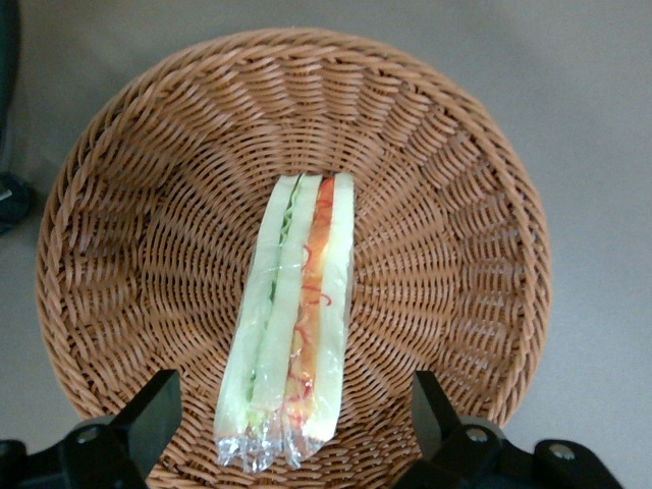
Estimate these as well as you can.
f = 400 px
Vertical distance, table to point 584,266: 0 inches
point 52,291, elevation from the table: 2 inches
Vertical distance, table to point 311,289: 4 inches
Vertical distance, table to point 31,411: 0 inches
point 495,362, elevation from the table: 2 inches
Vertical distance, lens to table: 11 inches
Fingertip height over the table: 5 inches
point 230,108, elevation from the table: 1 inch
